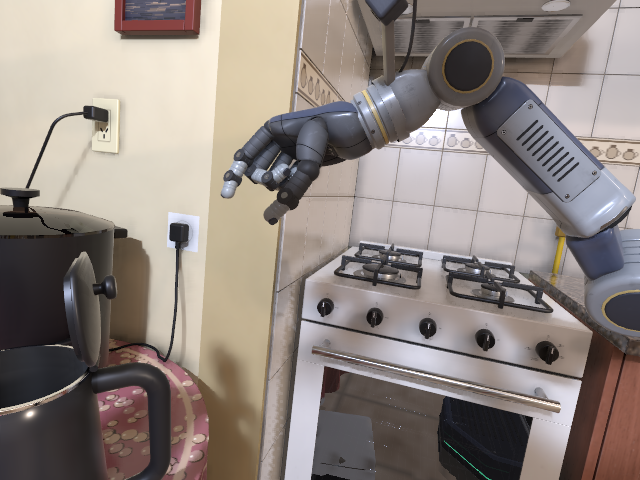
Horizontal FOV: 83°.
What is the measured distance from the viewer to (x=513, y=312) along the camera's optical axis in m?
0.774

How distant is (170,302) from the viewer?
2.655ft

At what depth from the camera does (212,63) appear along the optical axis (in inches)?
28.11

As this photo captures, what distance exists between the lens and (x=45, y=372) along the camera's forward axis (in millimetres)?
392

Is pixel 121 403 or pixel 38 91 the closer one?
pixel 121 403

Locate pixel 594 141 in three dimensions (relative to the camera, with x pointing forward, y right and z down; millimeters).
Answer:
(1165, 891, -320)

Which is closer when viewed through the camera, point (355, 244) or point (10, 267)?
point (10, 267)

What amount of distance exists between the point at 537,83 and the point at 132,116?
4.024 feet

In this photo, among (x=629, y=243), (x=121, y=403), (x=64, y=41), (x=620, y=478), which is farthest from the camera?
(x=64, y=41)

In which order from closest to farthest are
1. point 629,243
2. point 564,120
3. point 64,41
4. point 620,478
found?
point 629,243, point 620,478, point 64,41, point 564,120

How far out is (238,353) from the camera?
2.543ft

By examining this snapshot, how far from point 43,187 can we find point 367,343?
86.6 centimetres

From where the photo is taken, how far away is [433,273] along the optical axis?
1082 millimetres

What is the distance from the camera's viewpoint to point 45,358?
1.272ft

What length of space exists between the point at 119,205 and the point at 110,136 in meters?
0.152

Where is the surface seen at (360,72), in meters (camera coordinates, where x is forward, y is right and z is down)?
(1.186, 0.134, -0.553)

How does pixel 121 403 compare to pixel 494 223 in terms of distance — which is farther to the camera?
pixel 494 223

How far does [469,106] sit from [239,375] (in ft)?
2.246

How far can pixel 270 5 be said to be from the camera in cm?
66.8

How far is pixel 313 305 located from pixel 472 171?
0.801 m

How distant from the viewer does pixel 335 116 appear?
13.61 inches

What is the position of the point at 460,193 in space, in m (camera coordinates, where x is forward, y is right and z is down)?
(1.294, 0.507, -0.168)

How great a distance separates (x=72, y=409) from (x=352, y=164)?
1099 millimetres
